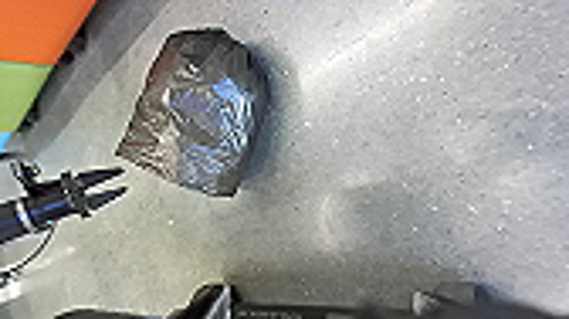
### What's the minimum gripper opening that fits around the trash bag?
roughly 22.6 cm

